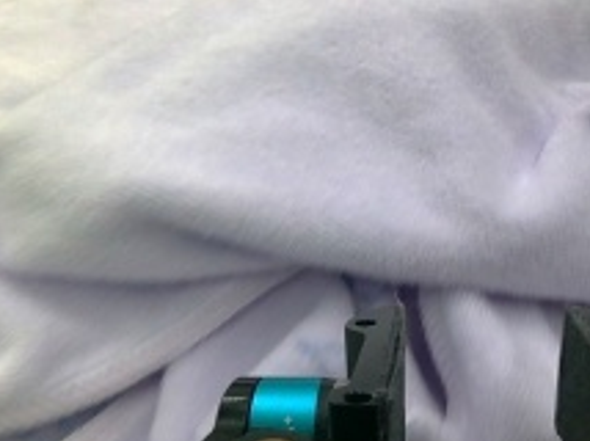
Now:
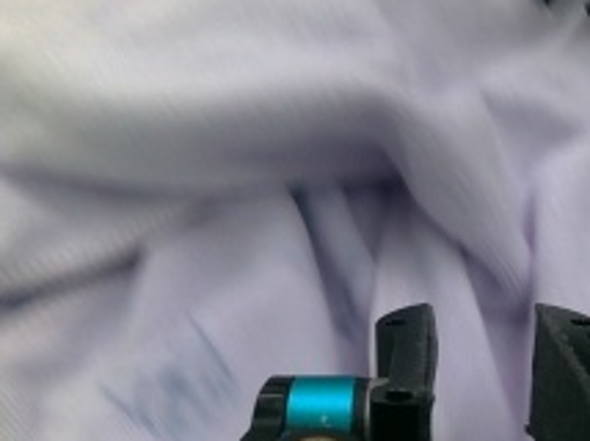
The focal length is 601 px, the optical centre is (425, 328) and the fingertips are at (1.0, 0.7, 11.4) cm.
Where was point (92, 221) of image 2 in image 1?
[118, 327]
